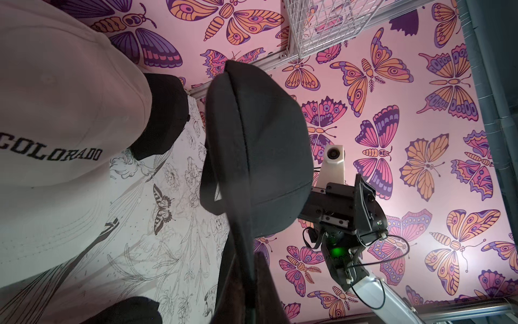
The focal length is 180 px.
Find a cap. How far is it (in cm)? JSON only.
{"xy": [76, 93], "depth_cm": 15.2}
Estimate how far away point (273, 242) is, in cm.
76.3
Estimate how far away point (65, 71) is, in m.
0.146
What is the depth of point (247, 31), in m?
0.494
